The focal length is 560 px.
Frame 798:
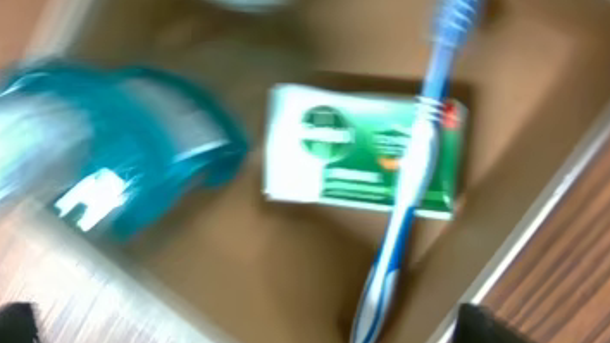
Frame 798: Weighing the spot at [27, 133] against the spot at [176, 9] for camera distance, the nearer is the spot at [27, 133].
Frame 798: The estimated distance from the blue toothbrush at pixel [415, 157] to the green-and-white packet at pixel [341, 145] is 3.5 cm.
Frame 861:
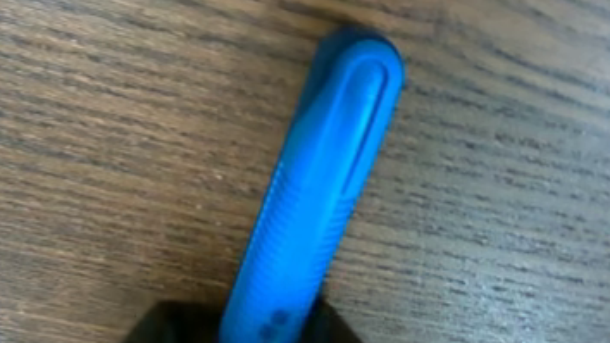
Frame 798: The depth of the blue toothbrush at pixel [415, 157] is 26.3 cm.
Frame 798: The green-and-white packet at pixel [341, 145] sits 27.1 cm from the camera.
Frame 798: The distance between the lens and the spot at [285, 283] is 31.4 cm.
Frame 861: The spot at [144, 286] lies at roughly 9.1 cm from the camera.
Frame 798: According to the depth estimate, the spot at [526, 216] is 19.5 cm from the camera.
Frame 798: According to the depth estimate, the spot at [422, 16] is 28.1 cm from the camera.
